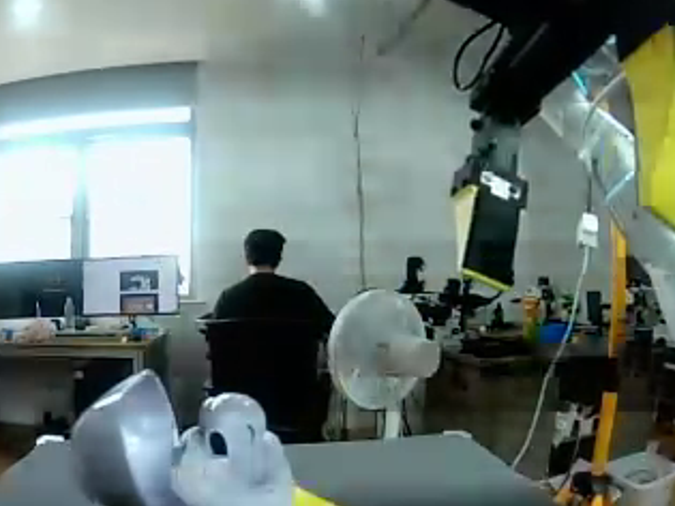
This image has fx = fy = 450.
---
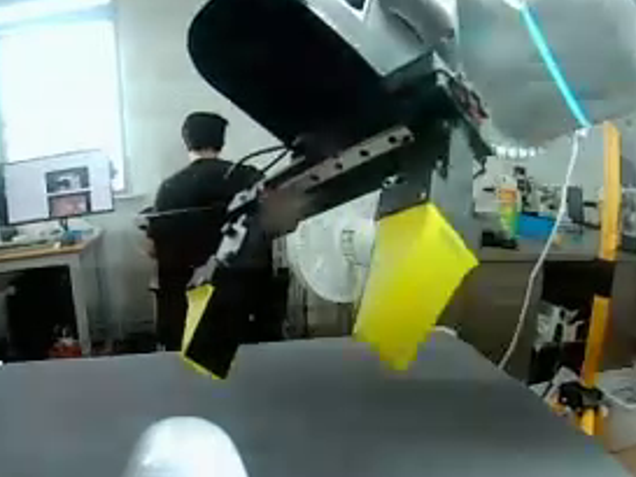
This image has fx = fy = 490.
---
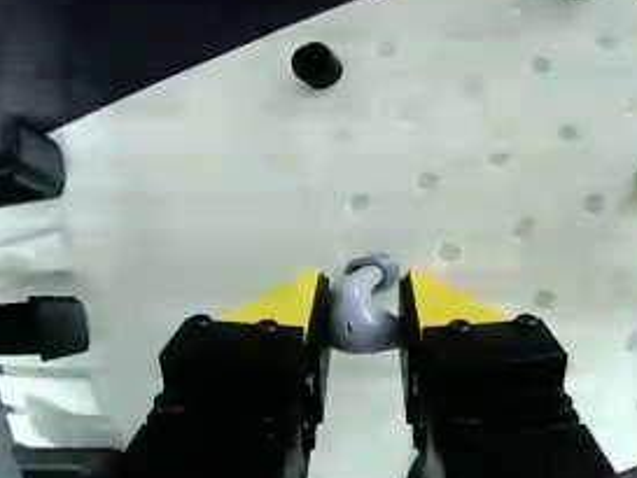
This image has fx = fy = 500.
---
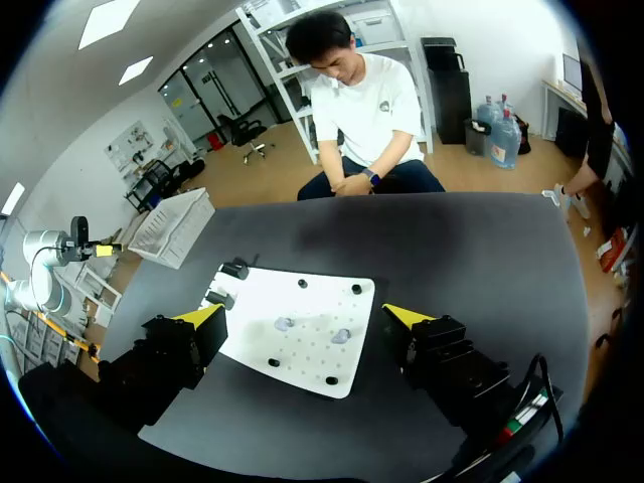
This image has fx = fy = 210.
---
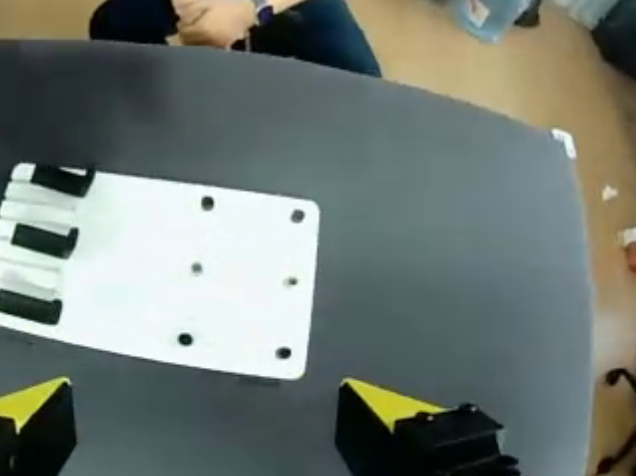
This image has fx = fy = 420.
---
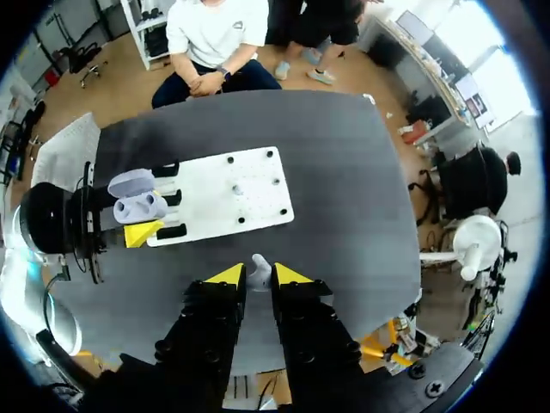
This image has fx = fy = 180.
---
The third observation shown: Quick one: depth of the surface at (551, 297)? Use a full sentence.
The surface at (551, 297) sits 0.12 meters from the camera.
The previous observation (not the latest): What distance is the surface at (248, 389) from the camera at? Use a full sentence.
The surface at (248, 389) lies at roughly 0.33 meters from the camera.
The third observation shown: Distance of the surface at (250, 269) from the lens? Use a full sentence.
The range from the camera to the surface at (250, 269) is 0.15 meters.
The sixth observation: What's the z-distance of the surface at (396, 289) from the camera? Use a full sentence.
From where the picture was taken, the surface at (396, 289) is about 0.35 meters away.
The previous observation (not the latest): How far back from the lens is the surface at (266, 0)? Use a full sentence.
The distance from the camera to the surface at (266, 0) is 0.68 meters.
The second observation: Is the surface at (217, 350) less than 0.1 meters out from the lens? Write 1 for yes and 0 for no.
0
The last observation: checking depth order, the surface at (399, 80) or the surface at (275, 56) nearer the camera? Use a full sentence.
Of the surface at (399, 80) and the surface at (275, 56), the camera is closer to the surface at (275, 56).
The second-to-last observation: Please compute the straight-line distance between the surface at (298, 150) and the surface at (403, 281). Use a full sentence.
Going straight from the surface at (298, 150) to the surface at (403, 281) covers 0.16 meters.
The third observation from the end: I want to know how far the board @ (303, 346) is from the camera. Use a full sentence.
The picture puts the board @ (303, 346) at a depth of 0.24 meters.
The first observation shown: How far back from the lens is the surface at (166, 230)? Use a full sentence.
Relative to the camera, the surface at (166, 230) sits at a depth of 2.78 meters.
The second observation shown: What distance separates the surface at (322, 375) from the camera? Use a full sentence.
The distance from the camera to the surface at (322, 375) comes out to 0.55 meters.
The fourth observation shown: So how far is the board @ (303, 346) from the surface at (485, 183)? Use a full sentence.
The straight-line distance between the board @ (303, 346) and the surface at (485, 183) is 1.66 meters.
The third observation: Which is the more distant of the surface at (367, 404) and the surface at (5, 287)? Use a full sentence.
Between the surface at (367, 404) and the surface at (5, 287), the one lying at greater depth is the surface at (5, 287).
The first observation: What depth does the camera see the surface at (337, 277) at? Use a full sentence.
From where the picture was taken, the surface at (337, 277) is about 2.94 meters away.
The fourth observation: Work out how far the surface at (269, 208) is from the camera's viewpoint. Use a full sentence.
From where the picture was taken, the surface at (269, 208) is about 0.49 meters away.
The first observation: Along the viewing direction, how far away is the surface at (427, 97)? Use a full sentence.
The depth of the surface at (427, 97) is 3.12 meters.
